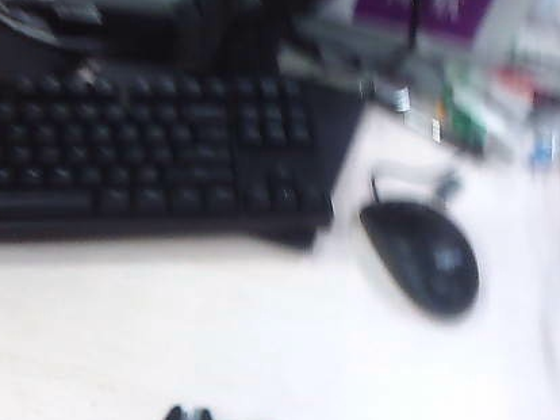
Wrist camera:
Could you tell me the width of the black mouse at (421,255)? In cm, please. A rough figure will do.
6 cm

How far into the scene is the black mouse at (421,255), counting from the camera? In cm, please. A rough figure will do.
43 cm

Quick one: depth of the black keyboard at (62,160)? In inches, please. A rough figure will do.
17 in

